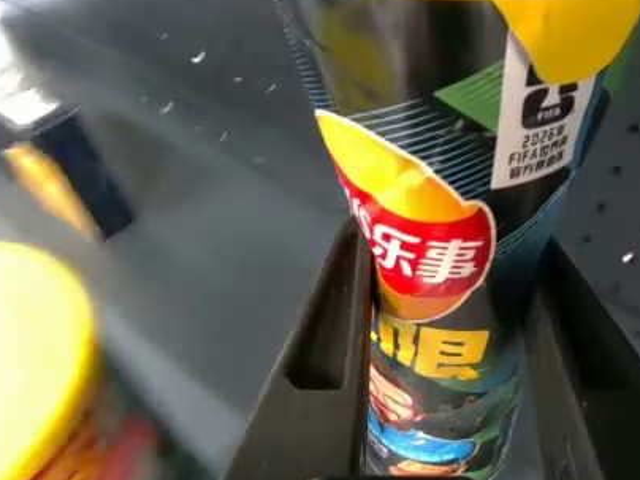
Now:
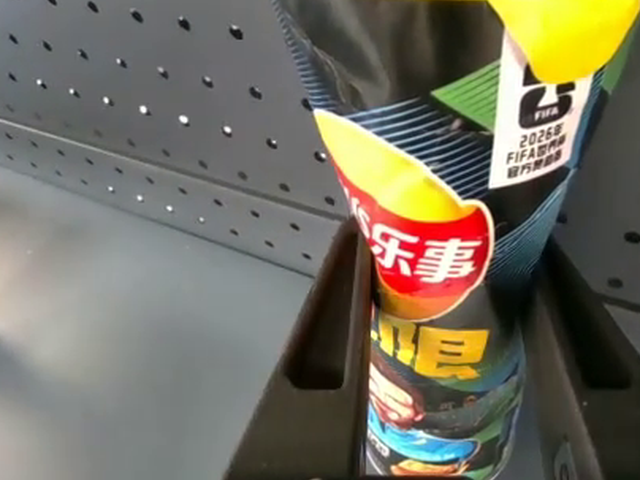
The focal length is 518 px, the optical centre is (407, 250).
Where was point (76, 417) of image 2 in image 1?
[198, 296]
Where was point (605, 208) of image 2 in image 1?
[581, 219]
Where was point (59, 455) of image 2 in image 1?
[186, 318]
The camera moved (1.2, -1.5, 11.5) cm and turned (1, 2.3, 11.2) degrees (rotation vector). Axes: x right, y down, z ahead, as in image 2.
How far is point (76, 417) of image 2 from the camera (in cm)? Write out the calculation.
Match in image 1: (198, 296)
Lens distortion: small
Without the rotation = (198, 296) rotated by (-1, -2.3, -11.2) degrees = (187, 348)
Shift in x = 187 - 76 = 111 px
Pixels from centre = 187 - 407 = -220 px
Depth = (focal length · move right - pixels from centre · move ahead) / shift = (518 · 1.2 - (-220) · 11.5) / 111 = (621.6 - (-2530)) / 111 = 3151.6 / 111 = 28.4 cm
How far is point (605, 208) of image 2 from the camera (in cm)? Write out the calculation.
Match in image 1: (581, 219)
Lens distortion: small
Without the rotation = (581, 219) rotated by (-1, -2.3, -11.2) degrees = (550, 198)
Shift in x = 550 - 605 = -55 px
Pixels from centre = 550 - 407 = 143 px
Depth = (focal length · move right - pixels from centre · move ahead) / shift = (518 · 1.2 - 143 · 11.5) / (-55) = (621.6 - 1644.5) / (-55) = -1022.9 / (-55) = 18.6 cm
